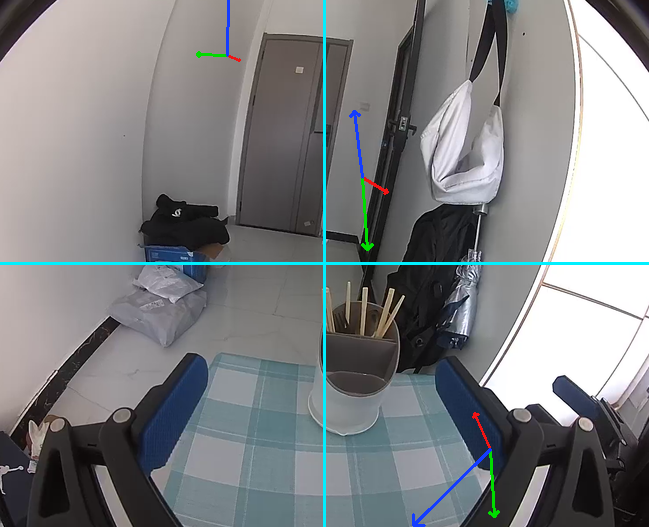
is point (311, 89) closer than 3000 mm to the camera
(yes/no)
yes

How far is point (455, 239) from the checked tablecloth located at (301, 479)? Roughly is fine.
547 mm

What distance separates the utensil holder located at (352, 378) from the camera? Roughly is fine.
330 mm

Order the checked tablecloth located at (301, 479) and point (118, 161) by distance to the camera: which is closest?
the checked tablecloth located at (301, 479)

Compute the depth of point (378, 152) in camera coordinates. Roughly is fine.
2320 mm

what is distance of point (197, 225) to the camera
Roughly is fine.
1235 mm

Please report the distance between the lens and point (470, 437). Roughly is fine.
69 mm

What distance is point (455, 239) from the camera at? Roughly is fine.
557 mm

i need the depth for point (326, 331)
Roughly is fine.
363 mm

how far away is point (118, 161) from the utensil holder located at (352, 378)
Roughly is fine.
1180 mm

